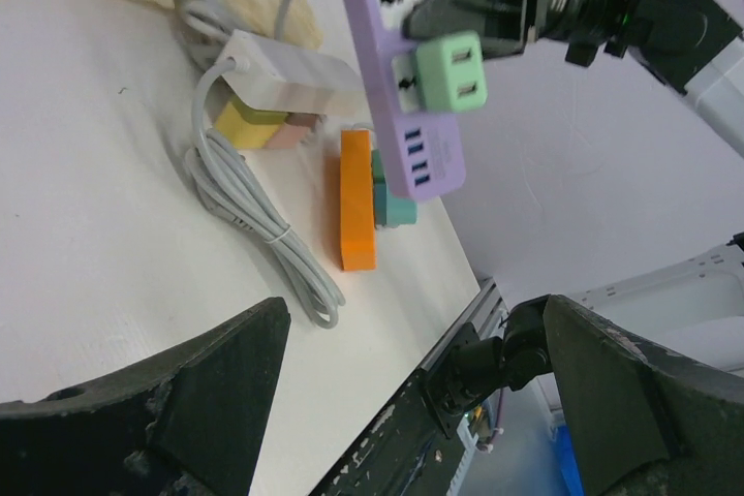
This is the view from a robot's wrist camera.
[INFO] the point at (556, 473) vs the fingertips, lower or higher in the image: lower
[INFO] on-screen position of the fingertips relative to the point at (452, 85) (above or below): below
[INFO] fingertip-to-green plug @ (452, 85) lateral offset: right: 2.0 cm
